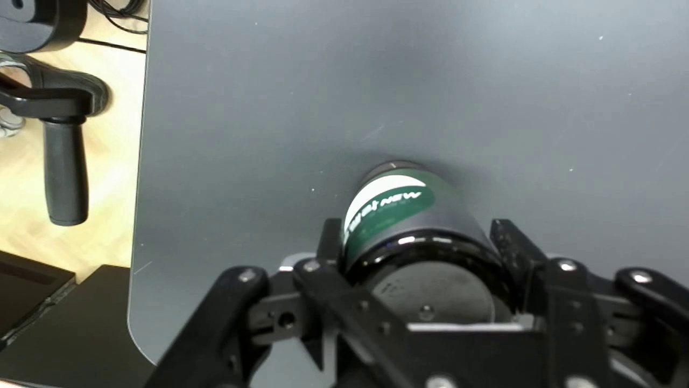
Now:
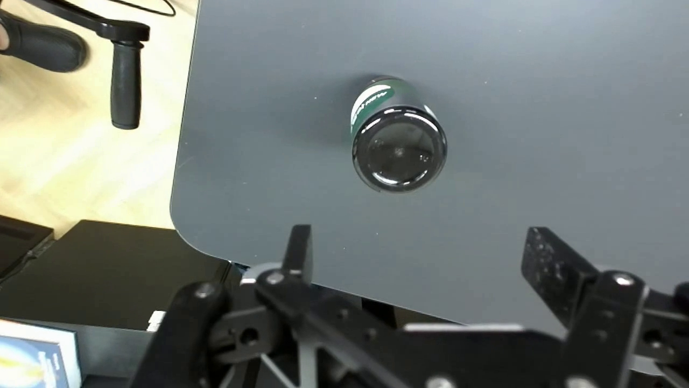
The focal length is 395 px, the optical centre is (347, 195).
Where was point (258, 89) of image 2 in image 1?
[233, 177]
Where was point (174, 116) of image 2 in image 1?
hidden
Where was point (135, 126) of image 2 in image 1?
[82, 220]
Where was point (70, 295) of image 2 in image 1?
[79, 351]
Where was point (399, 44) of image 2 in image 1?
[431, 116]
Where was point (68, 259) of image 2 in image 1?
[83, 309]
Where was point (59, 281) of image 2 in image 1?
[70, 335]
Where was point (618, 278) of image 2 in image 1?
on the gripper
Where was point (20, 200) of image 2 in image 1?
[44, 243]
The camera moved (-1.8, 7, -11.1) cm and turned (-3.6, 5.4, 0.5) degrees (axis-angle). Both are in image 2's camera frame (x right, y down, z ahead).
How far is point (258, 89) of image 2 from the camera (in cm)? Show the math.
In image 1: (233, 177)
Lens distortion: small
With the camera's turn undone = (233, 177) rotated by (3.6, -5.4, -0.5) degrees = (190, 152)
Parallax in x = 190 - 258 = -68 px
Pixels from centre = 190 - 347 = -157 px
Depth = (focal length * move right - pixels from centre * move ahead) / parallax = (395 * (-1.8) - (-157) * (-11.1)) / (-68) = (-711 - 1742.7) / (-68) = -2453.7 / (-68) = 36.1 cm
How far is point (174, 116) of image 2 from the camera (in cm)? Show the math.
In image 1: hidden, so can't triangulate
Depth ≈ 113.5 cm
